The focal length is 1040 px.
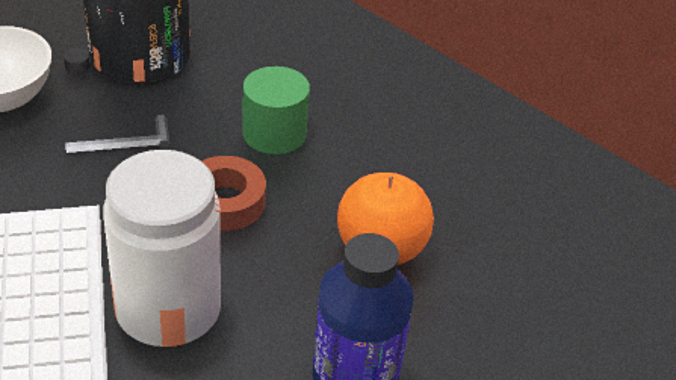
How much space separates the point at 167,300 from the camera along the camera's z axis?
629 mm

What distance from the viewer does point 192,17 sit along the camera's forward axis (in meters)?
0.94

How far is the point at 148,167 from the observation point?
2.029 feet

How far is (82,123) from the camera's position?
0.82 metres

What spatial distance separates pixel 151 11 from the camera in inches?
31.73

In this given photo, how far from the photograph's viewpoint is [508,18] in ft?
7.53

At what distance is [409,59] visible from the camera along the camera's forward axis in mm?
909

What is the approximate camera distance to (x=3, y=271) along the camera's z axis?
0.68 m

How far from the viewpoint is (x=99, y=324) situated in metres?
0.66

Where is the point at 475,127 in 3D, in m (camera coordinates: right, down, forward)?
(0.109, -0.050, 0.848)
